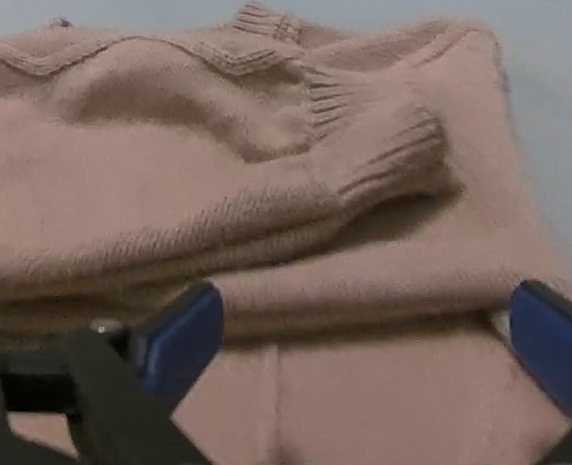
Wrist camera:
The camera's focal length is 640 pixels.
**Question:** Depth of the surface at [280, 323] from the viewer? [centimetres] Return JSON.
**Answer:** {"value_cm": 22.8}

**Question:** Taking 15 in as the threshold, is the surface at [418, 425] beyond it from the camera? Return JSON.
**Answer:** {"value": false}

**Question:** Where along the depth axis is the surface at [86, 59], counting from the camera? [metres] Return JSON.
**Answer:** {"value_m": 0.309}

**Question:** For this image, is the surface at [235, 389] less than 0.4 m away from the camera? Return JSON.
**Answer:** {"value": true}

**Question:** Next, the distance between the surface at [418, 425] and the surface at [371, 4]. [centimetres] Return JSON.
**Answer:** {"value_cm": 31.1}

